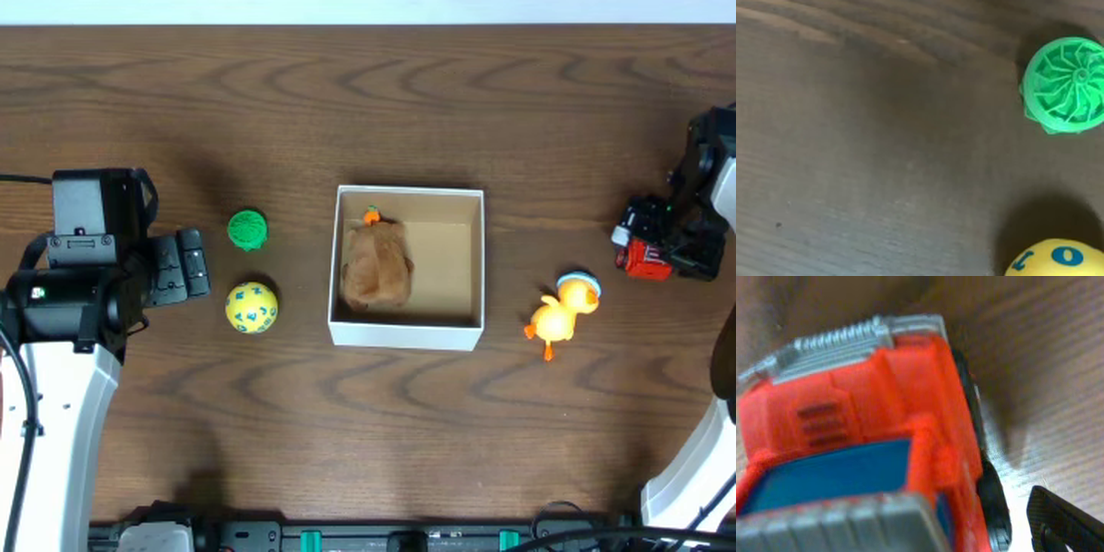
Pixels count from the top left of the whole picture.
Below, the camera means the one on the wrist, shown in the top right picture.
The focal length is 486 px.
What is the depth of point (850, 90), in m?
0.296
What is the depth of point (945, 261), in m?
0.286
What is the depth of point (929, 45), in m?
0.294
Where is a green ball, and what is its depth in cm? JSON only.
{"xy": [1073, 82], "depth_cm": 25.6}
